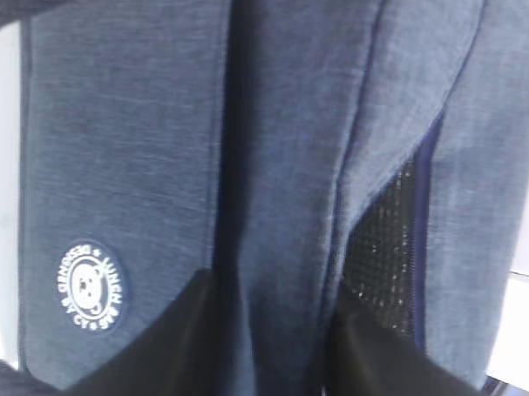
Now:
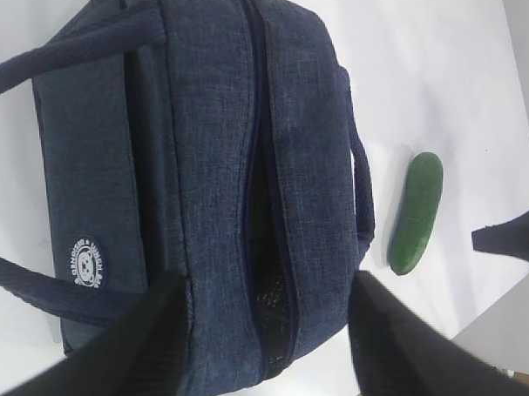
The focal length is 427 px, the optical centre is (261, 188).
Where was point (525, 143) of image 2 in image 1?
out of view
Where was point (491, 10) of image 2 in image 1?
out of view
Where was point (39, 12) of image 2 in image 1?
out of view
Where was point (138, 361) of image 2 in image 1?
on the gripper
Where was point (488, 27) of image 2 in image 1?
out of view
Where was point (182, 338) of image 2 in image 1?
on the gripper
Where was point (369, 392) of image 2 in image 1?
on the gripper
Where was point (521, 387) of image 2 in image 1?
on the gripper
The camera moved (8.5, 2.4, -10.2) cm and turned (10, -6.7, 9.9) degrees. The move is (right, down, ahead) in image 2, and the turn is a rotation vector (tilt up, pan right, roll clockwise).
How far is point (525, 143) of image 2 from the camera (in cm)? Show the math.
In image 1: out of view, so can't triangulate
Depth by eye: about 76.3 cm
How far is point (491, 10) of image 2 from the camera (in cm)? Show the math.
In image 1: out of view, so can't triangulate
Depth by eye: about 72.6 cm
